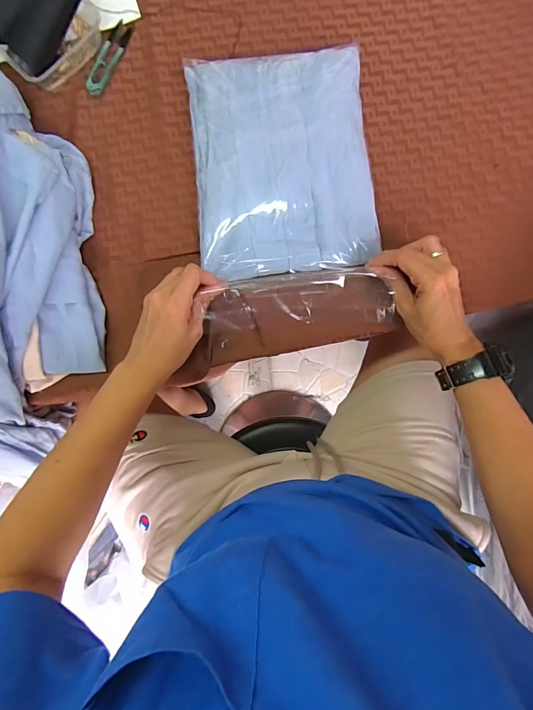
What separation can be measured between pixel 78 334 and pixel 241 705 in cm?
36.8

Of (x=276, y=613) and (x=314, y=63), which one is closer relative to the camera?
(x=276, y=613)

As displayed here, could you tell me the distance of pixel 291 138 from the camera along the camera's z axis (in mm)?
414

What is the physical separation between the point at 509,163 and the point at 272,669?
0.567 meters

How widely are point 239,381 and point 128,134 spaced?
72.0 cm

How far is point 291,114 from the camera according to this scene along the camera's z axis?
415mm

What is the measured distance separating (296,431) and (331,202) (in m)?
0.352

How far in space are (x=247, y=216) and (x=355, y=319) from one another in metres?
0.174

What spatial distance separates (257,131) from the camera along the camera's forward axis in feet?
1.363

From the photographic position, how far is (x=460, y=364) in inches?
14.78

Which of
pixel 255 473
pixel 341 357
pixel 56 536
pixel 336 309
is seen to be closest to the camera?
pixel 56 536

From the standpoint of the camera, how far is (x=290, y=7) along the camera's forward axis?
1.520 feet

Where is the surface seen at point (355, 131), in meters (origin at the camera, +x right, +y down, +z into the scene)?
(0.104, -0.261, 0.423)

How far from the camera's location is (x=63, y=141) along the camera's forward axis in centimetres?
44.7

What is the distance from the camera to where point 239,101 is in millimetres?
420

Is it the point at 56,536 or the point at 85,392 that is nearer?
the point at 56,536

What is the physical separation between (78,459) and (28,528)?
6.3cm

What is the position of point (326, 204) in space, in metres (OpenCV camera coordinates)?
(0.070, -0.175, 0.420)

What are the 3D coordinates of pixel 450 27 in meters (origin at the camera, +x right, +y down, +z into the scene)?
(0.234, -0.417, 0.461)

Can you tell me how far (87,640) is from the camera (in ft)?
0.907

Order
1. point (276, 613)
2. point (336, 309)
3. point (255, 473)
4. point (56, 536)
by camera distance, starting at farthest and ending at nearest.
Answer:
point (255, 473) > point (336, 309) > point (56, 536) > point (276, 613)

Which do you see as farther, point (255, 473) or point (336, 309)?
point (255, 473)

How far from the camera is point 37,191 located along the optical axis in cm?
38.0
